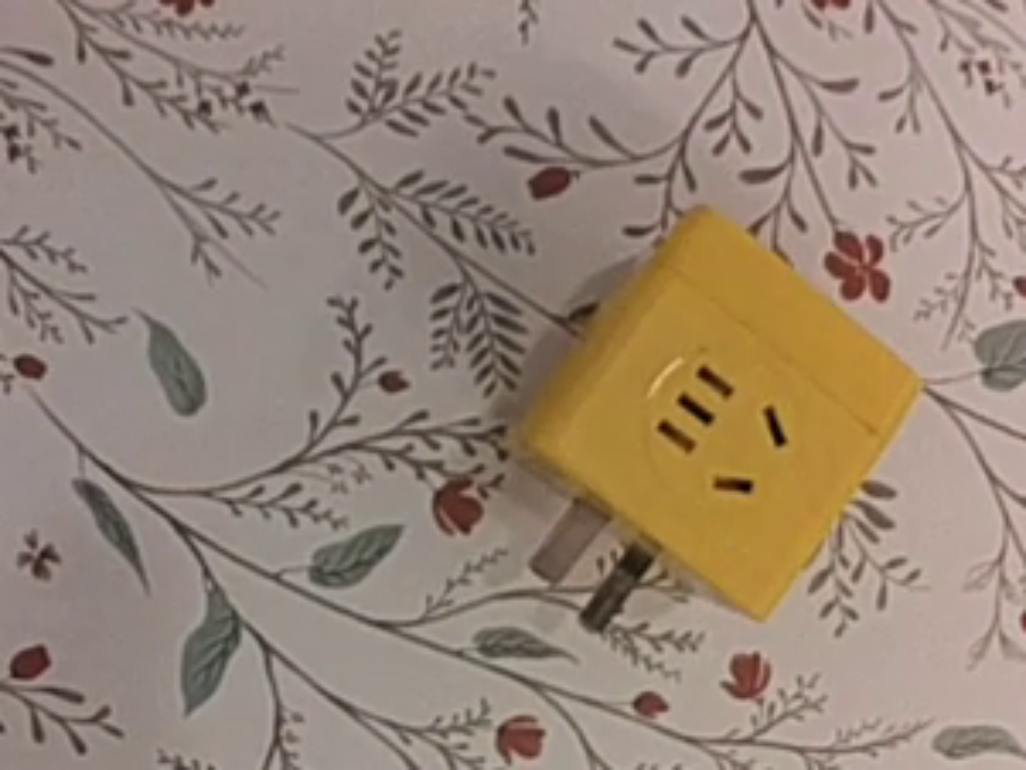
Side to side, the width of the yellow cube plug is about 5.9 cm.
